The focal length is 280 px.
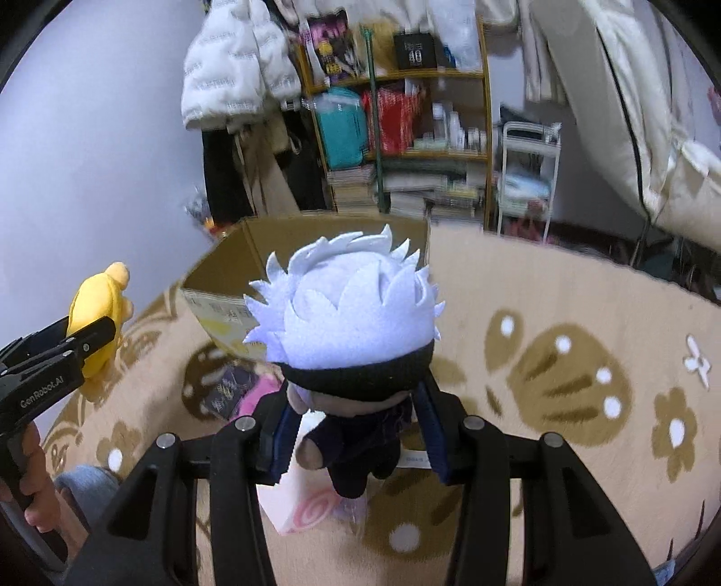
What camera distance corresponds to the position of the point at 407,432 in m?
0.232

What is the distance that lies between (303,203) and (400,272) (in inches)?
49.18

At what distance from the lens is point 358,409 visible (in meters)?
0.089

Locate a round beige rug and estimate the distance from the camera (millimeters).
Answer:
(563, 361), 244 millimeters

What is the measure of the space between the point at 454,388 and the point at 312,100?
109.4cm

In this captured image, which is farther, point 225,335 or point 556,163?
point 556,163

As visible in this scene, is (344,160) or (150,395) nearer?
(150,395)

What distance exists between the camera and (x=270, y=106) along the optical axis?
0.843m

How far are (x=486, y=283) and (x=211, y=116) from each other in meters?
0.906

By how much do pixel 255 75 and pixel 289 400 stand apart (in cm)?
102.7

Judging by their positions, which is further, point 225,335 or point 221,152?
point 221,152

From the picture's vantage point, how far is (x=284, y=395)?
9.1cm

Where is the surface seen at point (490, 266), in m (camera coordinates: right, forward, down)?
(0.198, 0.383, -0.050)

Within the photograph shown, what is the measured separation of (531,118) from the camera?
0.601 metres

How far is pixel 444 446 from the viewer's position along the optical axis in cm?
6.8

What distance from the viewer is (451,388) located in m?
0.255

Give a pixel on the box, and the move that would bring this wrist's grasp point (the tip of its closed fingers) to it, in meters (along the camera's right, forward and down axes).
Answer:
[225,270], offset (-0.173, 0.203, -0.075)

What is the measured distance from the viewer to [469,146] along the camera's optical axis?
89.7 cm

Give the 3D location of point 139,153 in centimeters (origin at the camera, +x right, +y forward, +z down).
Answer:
(-95.0, 79.8, -63.3)
